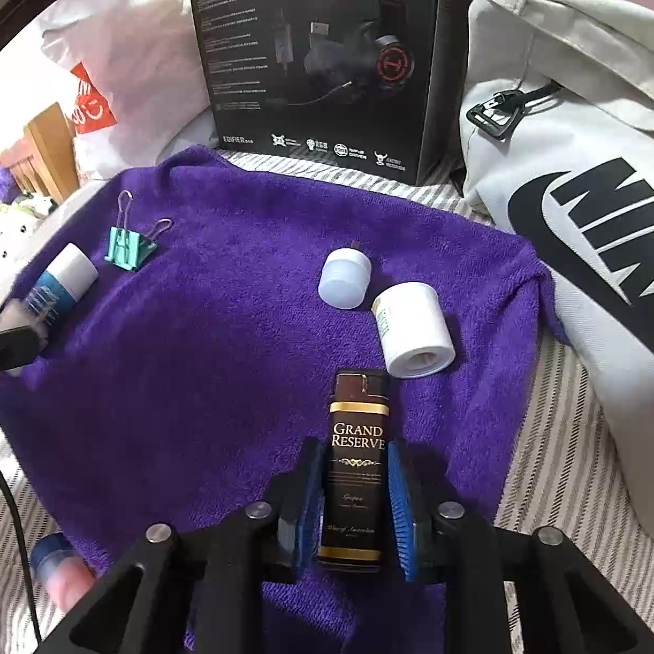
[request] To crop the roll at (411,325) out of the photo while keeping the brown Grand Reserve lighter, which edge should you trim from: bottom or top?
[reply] Top
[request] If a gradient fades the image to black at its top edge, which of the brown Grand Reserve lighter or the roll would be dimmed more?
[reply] The roll
